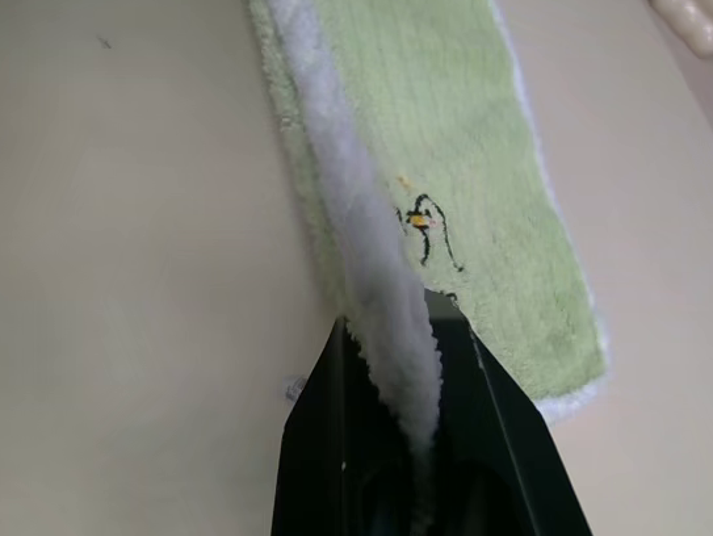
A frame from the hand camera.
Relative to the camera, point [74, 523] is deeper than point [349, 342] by 3.6cm.
